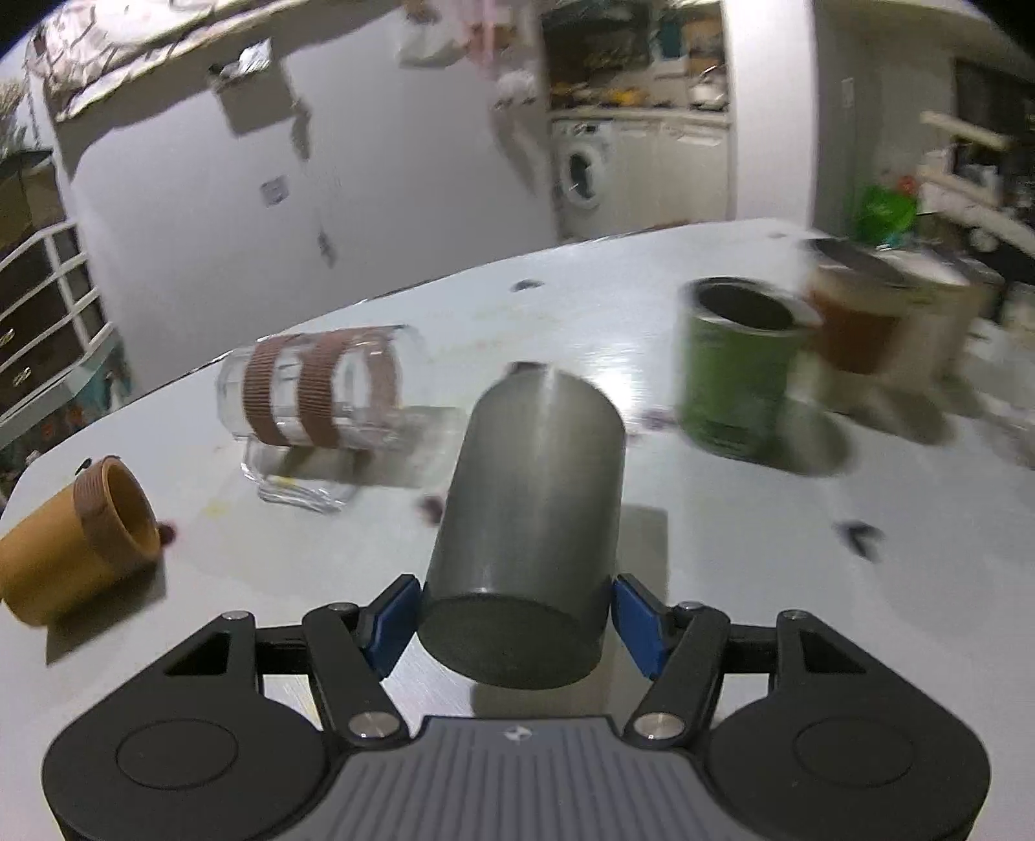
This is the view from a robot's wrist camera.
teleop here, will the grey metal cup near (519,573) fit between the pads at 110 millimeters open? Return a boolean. true
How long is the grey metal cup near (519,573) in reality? 10 centimeters
